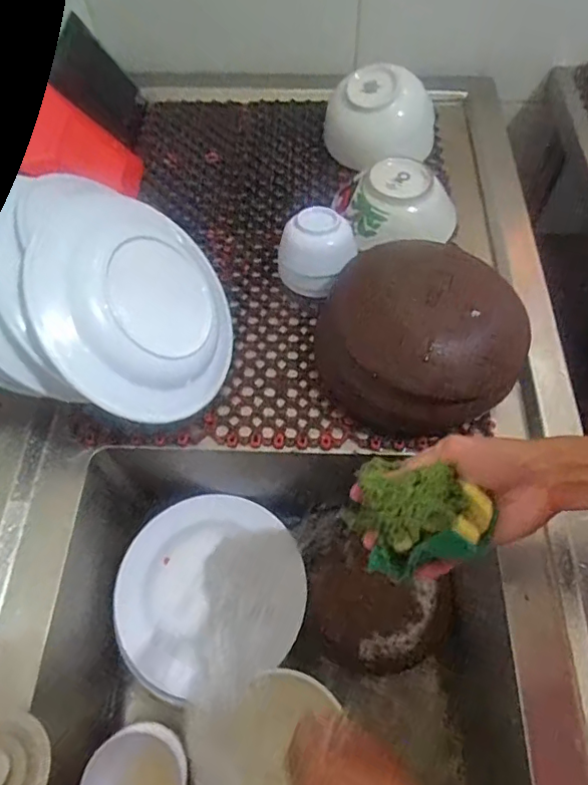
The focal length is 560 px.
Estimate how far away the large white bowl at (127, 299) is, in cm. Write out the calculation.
Endpoints: (127, 196), (127, 419)
Actual size ≈ 21.2 cm
Apparent size = 419 - 196 = 223 px
Depth = focal length * actual size / apparent size = 560 * 21.2 / 223 = 53.2 cm
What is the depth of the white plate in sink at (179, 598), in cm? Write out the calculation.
Endpoints: (182, 501), (182, 707)
Actual size ≈ 25.0 cm
Apparent size = 707 - 501 = 206 px
Depth = focal length * actual size / apparent size = 560 * 25.0 / 206 = 68.0 cm
